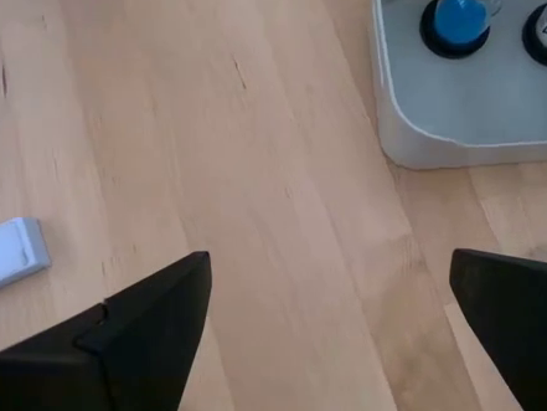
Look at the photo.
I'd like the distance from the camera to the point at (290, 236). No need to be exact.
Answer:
Approx. 0.26 m.
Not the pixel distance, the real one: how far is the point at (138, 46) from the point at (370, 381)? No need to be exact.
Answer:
Approx. 0.28 m.
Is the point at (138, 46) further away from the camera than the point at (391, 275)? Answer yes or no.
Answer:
Yes.
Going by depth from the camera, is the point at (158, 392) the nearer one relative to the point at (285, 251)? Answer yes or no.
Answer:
Yes.
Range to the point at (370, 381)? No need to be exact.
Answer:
Approx. 0.24 m.
